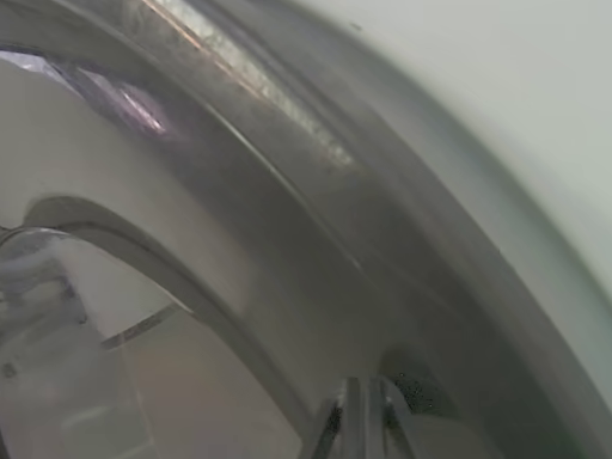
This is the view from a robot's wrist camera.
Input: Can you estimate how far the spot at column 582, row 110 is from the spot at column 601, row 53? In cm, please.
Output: Around 1.1 centimeters.
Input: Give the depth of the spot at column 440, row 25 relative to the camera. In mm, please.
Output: Depth: 140 millimeters.
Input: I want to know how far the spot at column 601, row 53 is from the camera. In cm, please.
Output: Maybe 11.8 centimeters.
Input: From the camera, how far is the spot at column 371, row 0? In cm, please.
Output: 14.9 centimeters from the camera.
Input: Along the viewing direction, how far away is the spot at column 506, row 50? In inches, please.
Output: Roughly 5.1 inches from the viewpoint.
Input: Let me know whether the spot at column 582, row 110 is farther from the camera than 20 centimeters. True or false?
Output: false
